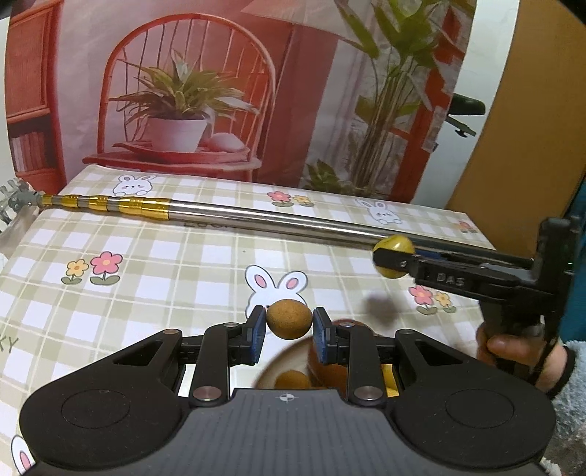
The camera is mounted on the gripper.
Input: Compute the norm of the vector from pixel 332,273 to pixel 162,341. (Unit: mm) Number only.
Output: 286
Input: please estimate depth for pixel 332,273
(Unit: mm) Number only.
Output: 356
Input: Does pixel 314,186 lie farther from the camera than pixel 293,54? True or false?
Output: True
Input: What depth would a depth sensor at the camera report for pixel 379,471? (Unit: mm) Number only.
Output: 37
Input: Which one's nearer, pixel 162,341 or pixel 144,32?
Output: pixel 162,341
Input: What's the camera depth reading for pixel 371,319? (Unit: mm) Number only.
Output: 308
